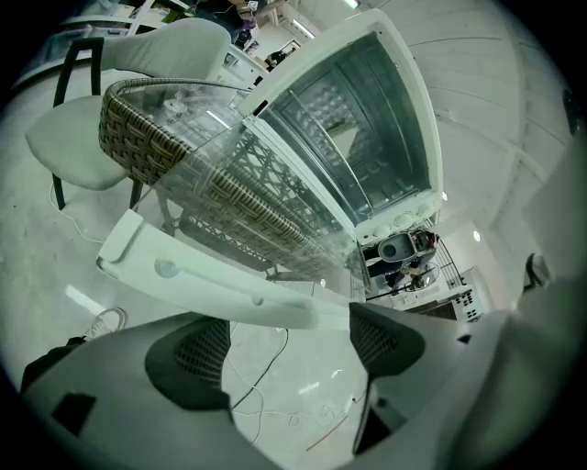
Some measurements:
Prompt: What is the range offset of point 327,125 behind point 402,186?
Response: 52 mm

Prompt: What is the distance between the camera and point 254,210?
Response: 127 mm

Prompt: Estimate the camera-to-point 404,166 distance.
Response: 265 mm

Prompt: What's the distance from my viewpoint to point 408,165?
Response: 248 mm

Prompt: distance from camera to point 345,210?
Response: 341 mm

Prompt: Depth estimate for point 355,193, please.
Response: 371 mm

